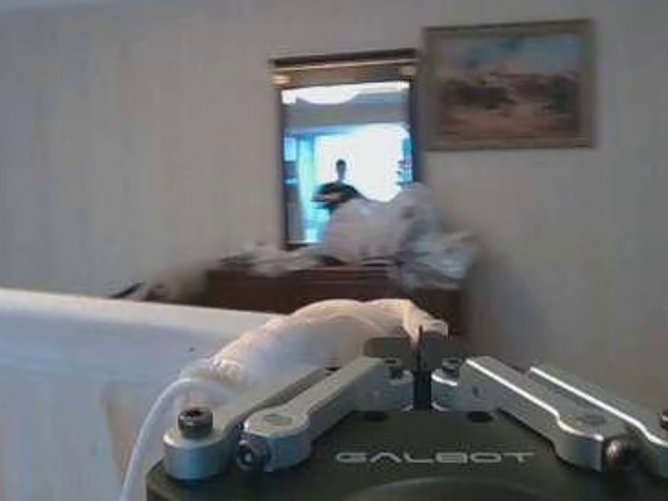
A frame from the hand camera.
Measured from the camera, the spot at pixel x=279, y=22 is 3.664 meters away.
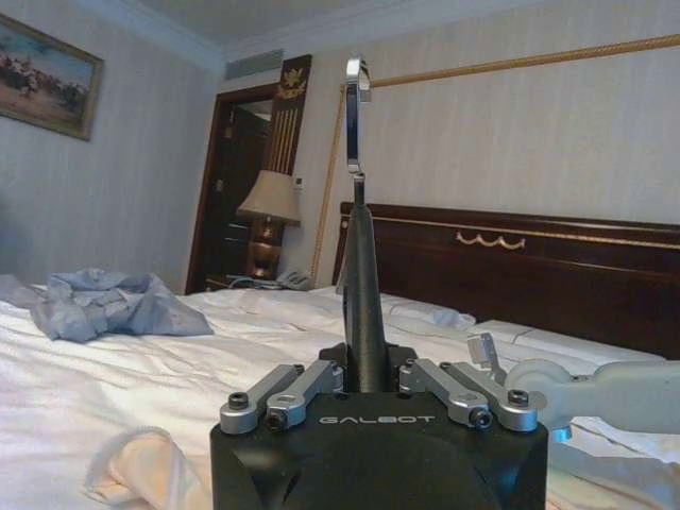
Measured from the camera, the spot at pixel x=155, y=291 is 1.148 meters away.
